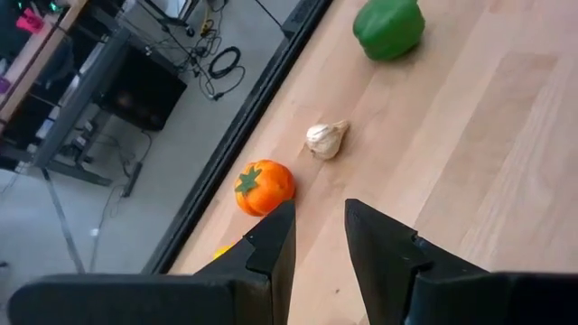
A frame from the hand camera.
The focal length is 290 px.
| pixel (413,172) depth (from camera) | 34 cm. |
| estimated depth of pixel (534,99) | 30 cm. |
| depth at pixel (88,239) | 237 cm. |
| far object pixel (32,252) vs pixel (507,143) | Pixel (32,252). |
